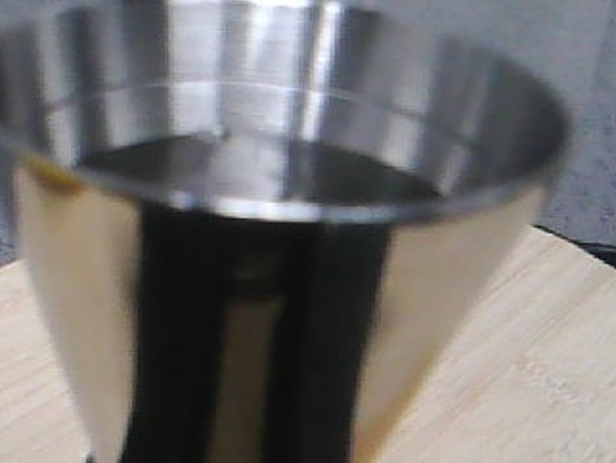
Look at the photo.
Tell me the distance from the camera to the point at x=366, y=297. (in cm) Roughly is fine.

6

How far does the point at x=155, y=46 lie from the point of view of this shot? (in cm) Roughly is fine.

10

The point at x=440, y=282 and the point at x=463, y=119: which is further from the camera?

point at x=463, y=119

